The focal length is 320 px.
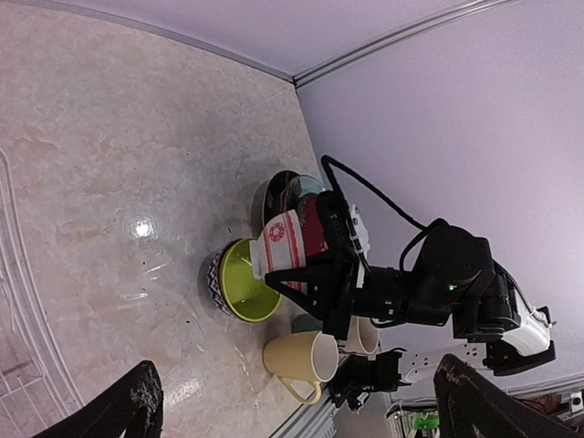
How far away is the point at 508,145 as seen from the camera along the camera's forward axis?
634mm

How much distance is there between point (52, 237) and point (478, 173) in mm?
821

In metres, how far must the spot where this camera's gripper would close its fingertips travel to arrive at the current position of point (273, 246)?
0.274

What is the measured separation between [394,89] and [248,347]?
697 millimetres

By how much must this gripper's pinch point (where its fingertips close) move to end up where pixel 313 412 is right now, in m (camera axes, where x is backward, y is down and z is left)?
(-0.457, 0.326, -0.039)

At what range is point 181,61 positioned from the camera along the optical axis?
1.622 feet

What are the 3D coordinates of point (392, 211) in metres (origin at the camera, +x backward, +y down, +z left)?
(-0.815, -0.022, -0.260)

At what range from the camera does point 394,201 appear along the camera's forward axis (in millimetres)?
808

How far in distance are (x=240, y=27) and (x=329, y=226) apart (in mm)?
503

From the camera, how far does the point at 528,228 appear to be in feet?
2.062

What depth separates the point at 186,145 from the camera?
1.542 ft

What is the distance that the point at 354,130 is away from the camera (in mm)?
842

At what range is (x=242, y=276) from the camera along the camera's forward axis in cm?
46.5

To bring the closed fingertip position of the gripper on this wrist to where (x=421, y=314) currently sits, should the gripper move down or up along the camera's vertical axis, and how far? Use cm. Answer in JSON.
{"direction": "down", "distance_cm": 4.6}

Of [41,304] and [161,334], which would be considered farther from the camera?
[161,334]

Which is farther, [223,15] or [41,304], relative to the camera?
[223,15]

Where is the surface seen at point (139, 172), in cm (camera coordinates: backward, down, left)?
(-38.8, -6.3, 20.2)

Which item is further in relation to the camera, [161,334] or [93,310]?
[161,334]

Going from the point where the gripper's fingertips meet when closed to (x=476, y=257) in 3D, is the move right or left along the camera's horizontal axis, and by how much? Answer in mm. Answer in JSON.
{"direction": "right", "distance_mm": 159}

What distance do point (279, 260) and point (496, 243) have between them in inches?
23.65

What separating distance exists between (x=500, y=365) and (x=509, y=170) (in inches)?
17.63

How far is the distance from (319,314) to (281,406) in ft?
0.922

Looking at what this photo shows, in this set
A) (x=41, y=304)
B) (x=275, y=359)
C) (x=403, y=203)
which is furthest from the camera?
(x=403, y=203)

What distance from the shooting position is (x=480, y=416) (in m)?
0.063

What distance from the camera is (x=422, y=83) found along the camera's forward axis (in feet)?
2.385

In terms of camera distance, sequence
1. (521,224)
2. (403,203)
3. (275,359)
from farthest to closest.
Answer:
(403,203), (521,224), (275,359)

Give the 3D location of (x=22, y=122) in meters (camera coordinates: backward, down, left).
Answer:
(-0.260, -0.108, 0.303)
